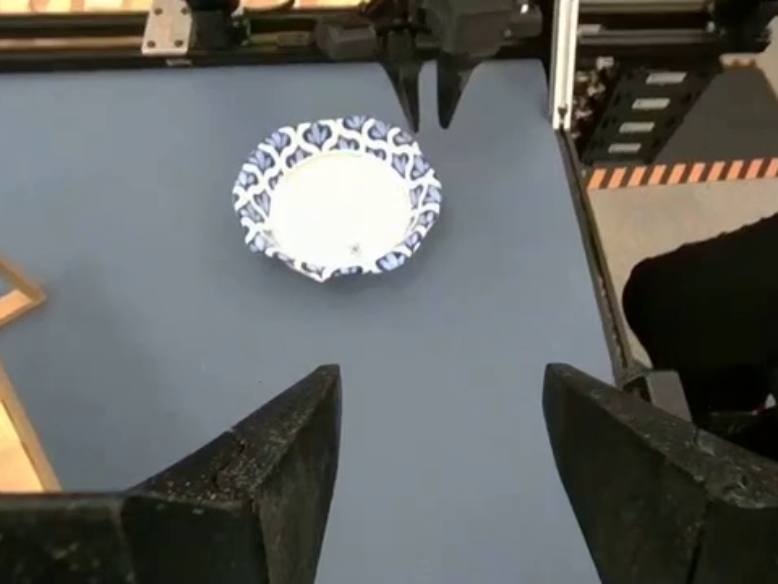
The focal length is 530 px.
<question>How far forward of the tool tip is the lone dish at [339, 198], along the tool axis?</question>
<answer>Roughly 0.415 m</answer>
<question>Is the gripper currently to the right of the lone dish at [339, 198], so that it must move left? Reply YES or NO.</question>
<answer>YES</answer>
